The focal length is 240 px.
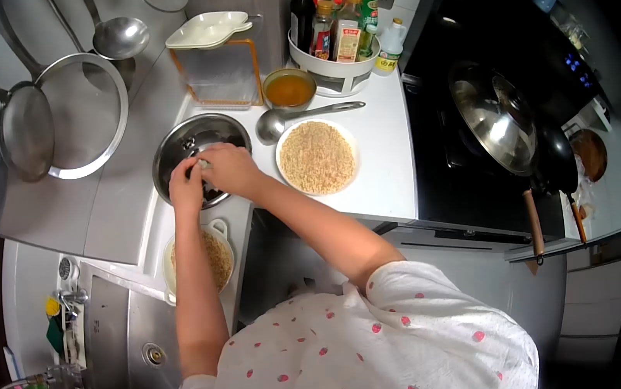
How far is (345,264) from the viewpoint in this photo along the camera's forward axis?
297mm

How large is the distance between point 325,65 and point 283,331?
0.61 m

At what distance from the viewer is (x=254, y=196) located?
1.058 feet

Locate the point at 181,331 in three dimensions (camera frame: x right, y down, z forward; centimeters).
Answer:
(-18.4, 19.5, 26.4)

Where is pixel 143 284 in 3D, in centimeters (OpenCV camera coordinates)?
(-41.7, 22.0, 46.1)

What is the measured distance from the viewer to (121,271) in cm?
45.8

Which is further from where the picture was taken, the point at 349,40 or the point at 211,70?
the point at 211,70

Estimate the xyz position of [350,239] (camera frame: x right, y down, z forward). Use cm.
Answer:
(5.1, 5.7, 29.5)

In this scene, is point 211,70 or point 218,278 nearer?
point 218,278

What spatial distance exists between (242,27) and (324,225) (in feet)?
1.40

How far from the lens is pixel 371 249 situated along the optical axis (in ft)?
0.96

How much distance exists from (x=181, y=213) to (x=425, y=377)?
37.3 centimetres

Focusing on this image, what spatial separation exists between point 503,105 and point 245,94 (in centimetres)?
71.4

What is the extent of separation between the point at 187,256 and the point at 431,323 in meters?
0.32

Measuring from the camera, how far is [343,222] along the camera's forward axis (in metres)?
0.31

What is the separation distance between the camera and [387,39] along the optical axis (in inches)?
23.24

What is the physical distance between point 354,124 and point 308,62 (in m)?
0.21

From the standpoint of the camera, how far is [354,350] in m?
0.17

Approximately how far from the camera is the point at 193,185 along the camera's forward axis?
0.35 m

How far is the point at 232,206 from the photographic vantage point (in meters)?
0.54
